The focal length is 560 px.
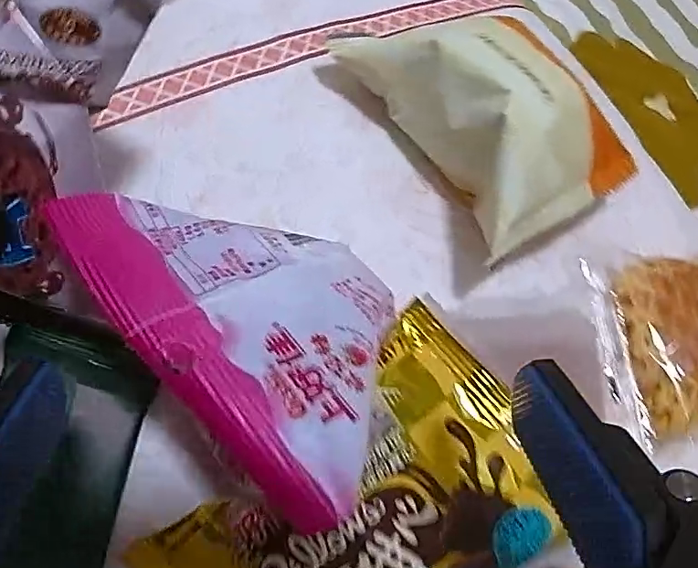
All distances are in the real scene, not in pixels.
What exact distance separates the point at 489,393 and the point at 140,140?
0.150 metres

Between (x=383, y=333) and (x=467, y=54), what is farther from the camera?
(x=467, y=54)

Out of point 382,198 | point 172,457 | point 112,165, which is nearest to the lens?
point 172,457

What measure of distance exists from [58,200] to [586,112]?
0.189 meters

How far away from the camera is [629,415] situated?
20.9cm

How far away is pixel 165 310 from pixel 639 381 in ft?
0.622

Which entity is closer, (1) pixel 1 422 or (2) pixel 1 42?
(1) pixel 1 422

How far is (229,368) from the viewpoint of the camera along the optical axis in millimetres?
115

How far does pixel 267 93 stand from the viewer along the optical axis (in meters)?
0.219

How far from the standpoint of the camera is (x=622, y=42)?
0.640 m

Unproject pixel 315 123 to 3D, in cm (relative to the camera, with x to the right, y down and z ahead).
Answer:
(-1.3, -6.5, 22.1)

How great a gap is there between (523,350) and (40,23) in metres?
0.188

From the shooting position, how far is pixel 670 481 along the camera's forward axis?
0.074 m

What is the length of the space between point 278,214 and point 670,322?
6.93 inches

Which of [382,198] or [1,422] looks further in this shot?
[382,198]

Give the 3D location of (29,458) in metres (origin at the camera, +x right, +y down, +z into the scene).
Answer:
(-0.055, 0.033, 0.085)

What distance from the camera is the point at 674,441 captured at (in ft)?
0.715

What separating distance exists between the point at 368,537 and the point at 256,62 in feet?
0.620

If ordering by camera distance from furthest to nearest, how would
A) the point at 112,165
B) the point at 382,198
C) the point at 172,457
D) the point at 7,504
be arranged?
the point at 382,198 > the point at 112,165 > the point at 172,457 > the point at 7,504

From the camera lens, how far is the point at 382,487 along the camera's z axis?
0.131 meters

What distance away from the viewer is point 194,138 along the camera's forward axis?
0.662 ft

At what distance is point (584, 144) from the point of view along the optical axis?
0.202m

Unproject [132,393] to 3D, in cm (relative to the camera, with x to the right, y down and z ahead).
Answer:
(-6.5, 3.5, 16.1)
